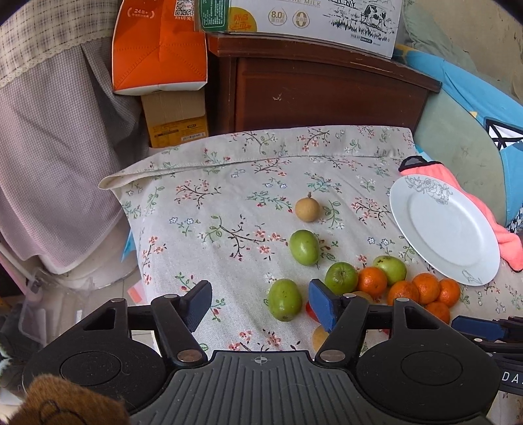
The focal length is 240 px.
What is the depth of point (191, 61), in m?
0.329
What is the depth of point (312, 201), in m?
0.256
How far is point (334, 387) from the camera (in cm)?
4.6
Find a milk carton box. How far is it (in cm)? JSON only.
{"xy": [301, 19], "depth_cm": 28.5}
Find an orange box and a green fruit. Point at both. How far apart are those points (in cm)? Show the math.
Orange box: pixel (158, 49), depth ≈ 30.0 cm
Green fruit: pixel (284, 299), depth ≈ 17.6 cm
Difference across the image ≈ 39.7 cm
Depth difference = 30.0 - 17.6 = 12.4 cm
Total distance = sqrt(difference across the image^2 + depth difference^2) = sqrt(39.7^2 + 12.4^2) = 41.6 cm
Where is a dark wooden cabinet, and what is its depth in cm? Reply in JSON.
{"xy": [327, 88], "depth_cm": 34.6}
